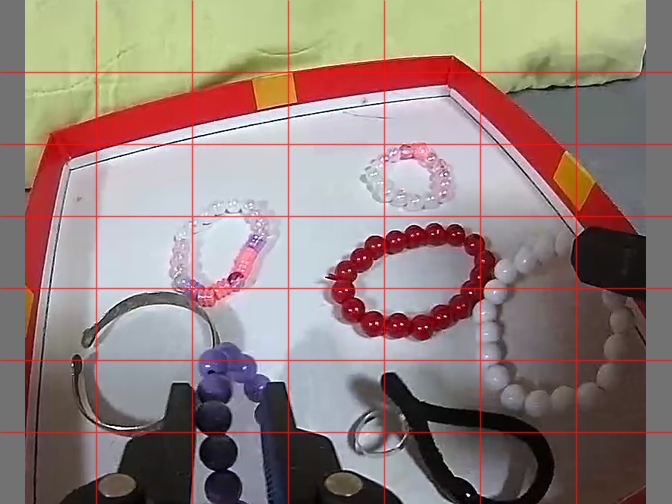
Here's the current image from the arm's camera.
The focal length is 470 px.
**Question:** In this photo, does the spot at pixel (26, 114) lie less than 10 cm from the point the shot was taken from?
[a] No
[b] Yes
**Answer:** [a]

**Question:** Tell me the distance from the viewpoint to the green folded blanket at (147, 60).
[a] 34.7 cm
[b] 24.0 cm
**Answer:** [b]

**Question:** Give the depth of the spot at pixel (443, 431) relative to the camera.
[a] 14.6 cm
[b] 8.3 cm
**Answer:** [a]

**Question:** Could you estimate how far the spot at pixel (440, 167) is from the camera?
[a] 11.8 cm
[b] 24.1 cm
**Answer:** [b]

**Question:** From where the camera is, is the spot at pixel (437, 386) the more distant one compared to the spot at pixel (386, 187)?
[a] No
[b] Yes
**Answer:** [a]

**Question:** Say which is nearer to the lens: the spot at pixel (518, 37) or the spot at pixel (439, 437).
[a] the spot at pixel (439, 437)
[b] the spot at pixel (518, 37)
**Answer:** [a]

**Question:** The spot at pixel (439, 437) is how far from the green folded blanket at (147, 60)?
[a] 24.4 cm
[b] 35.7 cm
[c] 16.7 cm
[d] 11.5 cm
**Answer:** [a]

